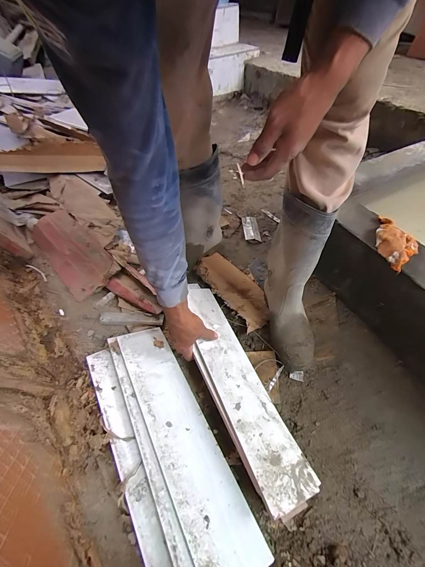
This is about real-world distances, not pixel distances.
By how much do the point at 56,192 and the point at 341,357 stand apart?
1191mm

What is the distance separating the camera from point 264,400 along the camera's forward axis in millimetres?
572

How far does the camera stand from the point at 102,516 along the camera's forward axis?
0.481 m

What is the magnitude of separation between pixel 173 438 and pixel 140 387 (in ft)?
0.423

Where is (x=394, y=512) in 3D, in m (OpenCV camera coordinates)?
(0.324, 0.407, 0.484)

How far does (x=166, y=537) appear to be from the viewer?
1.390 feet

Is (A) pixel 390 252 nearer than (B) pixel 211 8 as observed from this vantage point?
No

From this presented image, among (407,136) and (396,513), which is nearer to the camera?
(396,513)

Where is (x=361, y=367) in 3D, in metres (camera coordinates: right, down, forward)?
(0.356, 0.201, 0.651)

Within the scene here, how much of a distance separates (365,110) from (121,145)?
1.126 ft

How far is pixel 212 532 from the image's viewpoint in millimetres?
430

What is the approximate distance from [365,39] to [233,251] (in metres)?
0.655

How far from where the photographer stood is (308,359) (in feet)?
2.019

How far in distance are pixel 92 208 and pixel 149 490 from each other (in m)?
0.898

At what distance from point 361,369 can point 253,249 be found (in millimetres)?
485

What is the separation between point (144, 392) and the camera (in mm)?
582

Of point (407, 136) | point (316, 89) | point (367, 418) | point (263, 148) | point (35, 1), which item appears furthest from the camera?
point (407, 136)

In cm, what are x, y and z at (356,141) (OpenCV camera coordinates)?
(23.7, -23.3, 44.7)

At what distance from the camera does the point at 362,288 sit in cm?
69.7

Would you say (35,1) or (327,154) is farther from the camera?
(327,154)

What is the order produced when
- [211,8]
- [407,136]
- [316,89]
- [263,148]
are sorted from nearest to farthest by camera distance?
[316,89] → [263,148] → [211,8] → [407,136]

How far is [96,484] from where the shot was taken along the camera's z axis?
1.669 ft

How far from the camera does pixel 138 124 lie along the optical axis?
10.81 inches
